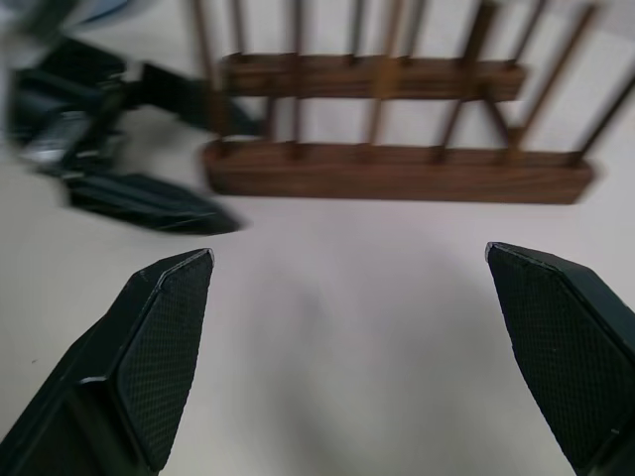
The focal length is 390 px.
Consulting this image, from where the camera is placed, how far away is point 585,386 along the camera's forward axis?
6.6cm

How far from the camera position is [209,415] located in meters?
0.14

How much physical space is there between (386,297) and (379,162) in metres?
0.07

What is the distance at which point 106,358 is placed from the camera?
0.191 ft

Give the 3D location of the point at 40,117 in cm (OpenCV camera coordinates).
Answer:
(-11.5, -5.1, 16.4)

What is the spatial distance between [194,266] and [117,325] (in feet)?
0.09

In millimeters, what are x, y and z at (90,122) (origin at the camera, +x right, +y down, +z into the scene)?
(-97, -51, 171)

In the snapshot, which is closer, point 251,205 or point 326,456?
point 326,456

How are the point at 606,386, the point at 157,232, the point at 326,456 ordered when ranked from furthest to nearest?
the point at 157,232 → the point at 326,456 → the point at 606,386

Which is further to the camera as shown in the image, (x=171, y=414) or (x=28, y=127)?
(x=28, y=127)

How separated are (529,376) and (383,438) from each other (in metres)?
0.07

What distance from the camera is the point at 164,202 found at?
0.589 ft

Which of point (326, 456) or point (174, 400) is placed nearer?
point (174, 400)

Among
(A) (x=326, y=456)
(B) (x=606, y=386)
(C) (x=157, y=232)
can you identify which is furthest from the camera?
(C) (x=157, y=232)

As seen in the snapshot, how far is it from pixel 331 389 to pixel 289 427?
0.83 inches

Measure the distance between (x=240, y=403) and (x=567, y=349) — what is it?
0.11 m

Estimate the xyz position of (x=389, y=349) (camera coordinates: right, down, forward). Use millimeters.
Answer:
(31, 45, 157)

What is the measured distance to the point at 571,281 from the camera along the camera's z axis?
7.2 cm

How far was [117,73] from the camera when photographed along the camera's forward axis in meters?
0.18

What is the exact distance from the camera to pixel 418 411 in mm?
140

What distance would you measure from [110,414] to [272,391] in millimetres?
94

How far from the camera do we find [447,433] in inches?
5.20

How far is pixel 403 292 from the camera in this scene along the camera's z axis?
171 mm
